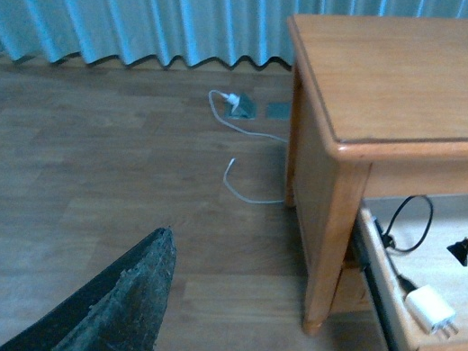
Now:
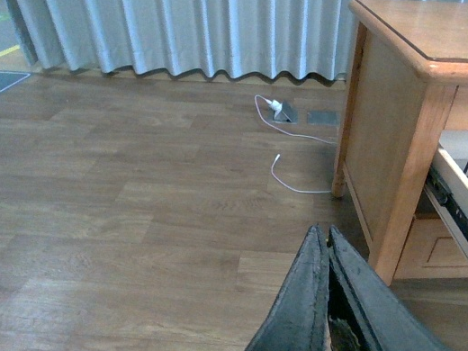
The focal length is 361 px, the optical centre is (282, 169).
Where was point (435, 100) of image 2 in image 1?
[349, 175]
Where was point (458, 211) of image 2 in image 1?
[373, 284]
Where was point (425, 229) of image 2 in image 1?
[355, 275]
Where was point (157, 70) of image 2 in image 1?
[109, 57]
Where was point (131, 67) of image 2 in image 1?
[80, 55]
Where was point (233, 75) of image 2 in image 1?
[190, 62]
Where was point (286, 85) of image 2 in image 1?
[247, 71]
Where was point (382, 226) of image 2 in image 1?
[314, 273]
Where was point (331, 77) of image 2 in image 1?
[291, 63]
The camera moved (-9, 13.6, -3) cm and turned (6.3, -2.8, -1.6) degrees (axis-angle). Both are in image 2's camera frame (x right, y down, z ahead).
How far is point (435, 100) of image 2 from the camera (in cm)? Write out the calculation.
Same point in image 1: (349, 175)
Lens distortion: small
Without the rotation = (349, 175) rotated by (-6.3, 2.8, 1.6) degrees = (367, 217)
Shift in y = 217 − 100 = 117 px
Pixels from centre = 217 − 169 = 48 px
Depth = (focal length × move down − pixels from centre × move ahead) ÷ shift = (361 × 13.6 − 48 × (-3)) ÷ 117 = (4909.6 − (-144)) ÷ 117 = 5053.6 ÷ 117 = 43.2 cm
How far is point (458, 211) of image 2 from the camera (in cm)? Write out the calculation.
Same point in image 1: (373, 284)
Lens distortion: small
Without the rotation = (373, 284) rotated by (-6.3, 2.8, 1.6) degrees = (392, 334)
Shift in y = 334 − 211 = 123 px
Pixels from centre = 334 − 169 = 165 px
Depth = (focal length × move down − pixels from centre × move ahead) ÷ shift = (361 × 13.6 − 165 × (-3)) ÷ 123 = (4909.6 − (-495)) ÷ 123 = 5404.6 ÷ 123 = 43.9 cm
